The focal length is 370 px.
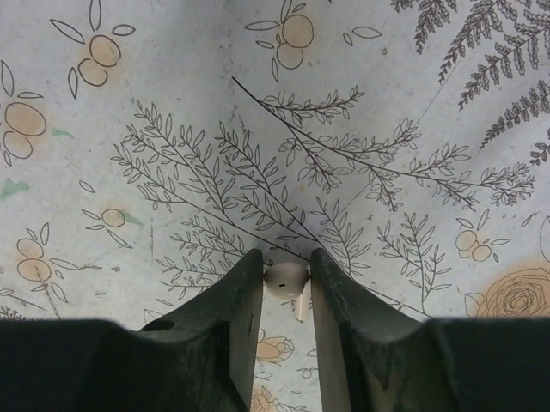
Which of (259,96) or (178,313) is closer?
(178,313)

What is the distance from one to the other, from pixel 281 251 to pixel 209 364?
0.321 ft

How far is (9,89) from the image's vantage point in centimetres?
12.2

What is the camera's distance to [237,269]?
11.7 cm

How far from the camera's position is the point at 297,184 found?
138 millimetres

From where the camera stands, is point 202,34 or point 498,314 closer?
point 202,34

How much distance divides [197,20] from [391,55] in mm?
63

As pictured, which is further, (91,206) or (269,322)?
(269,322)

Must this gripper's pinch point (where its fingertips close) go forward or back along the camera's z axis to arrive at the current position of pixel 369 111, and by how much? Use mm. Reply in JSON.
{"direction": "back", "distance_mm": 21}

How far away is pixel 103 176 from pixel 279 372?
4.71 inches

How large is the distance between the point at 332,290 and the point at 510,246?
10.1cm

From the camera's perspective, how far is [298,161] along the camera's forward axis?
13.5 centimetres

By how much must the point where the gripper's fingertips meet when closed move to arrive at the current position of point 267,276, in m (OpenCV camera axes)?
(-0.007, 0.009, 0.002)

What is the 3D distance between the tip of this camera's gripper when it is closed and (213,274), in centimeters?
3.1

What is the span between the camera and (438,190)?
0.462ft

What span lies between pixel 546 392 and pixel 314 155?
111 mm

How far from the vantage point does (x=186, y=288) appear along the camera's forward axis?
0.156 meters

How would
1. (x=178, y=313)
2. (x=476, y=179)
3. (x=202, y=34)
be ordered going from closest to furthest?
(x=178, y=313)
(x=202, y=34)
(x=476, y=179)

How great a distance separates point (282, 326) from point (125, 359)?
0.455 feet

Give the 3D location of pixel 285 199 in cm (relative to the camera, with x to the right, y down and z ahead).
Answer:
(0.4, -0.2, 14.1)

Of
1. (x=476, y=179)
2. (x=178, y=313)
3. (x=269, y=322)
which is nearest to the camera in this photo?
(x=178, y=313)

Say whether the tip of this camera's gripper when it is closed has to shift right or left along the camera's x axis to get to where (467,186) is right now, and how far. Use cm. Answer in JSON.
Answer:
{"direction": "right", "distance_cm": 7.0}

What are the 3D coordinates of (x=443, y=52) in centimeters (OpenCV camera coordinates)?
(5.5, -5.1, 12.1)

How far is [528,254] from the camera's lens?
154 mm

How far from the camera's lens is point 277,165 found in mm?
135

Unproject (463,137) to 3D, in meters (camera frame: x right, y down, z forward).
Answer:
(0.069, -0.025, 0.133)

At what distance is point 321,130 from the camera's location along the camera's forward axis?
130 mm
